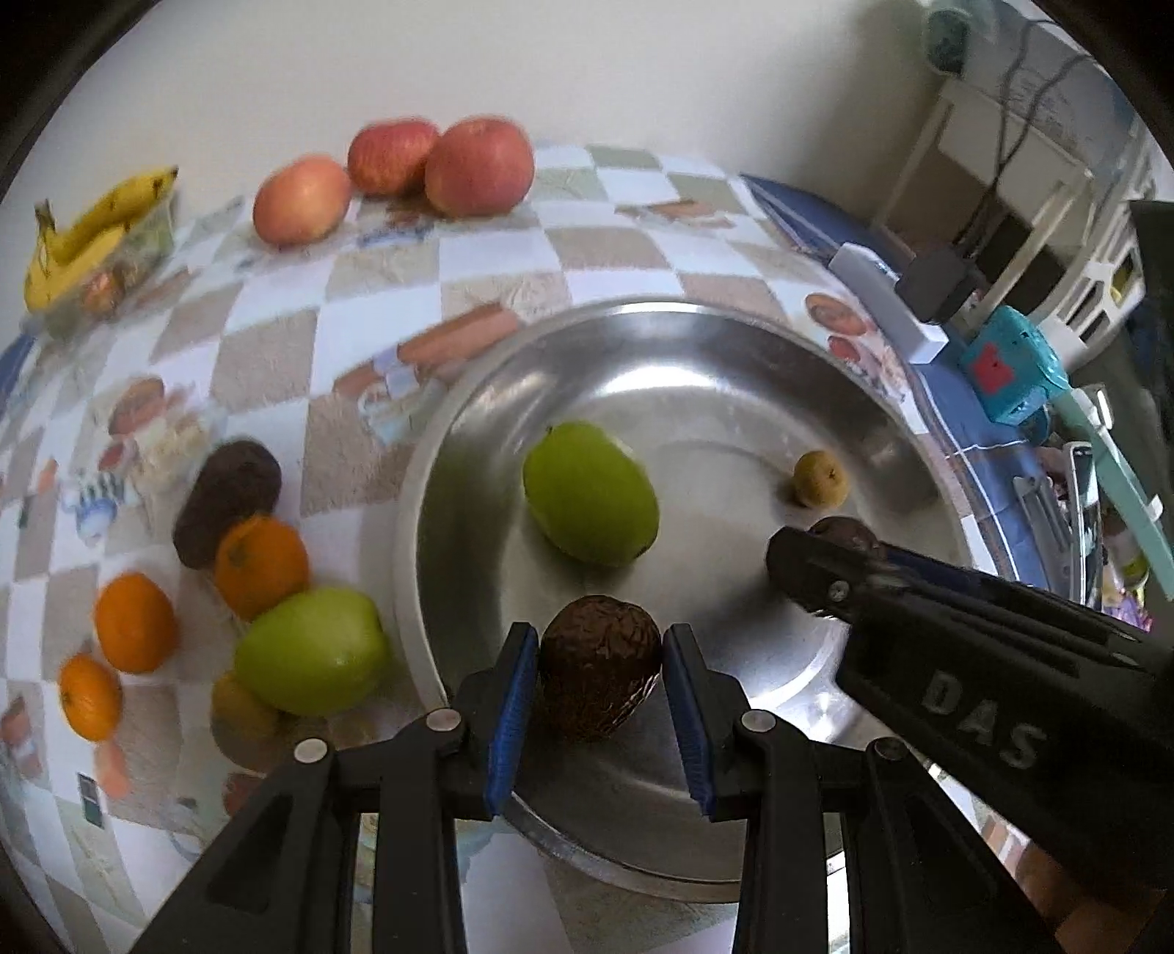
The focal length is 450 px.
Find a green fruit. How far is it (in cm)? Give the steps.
Position in the image: (591, 492)
Endpoints: (535, 444), (644, 553)
Span in pixels = √((644 - 535)² + (553 - 444)²) = 154 px
Physical span ≈ 5.0 cm
Distance from the camera = focal length · physical span / span in pixels = 450 · 5.0 / 154 = 14.6 cm
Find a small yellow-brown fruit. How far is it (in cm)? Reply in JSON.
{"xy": [820, 479], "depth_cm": 17.2}
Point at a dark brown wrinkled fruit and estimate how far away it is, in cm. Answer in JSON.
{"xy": [599, 665], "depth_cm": 11.3}
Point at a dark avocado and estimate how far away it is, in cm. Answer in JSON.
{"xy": [228, 500], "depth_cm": 12.2}
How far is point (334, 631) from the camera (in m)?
0.106
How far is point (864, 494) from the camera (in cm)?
19.5
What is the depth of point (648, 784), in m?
0.131
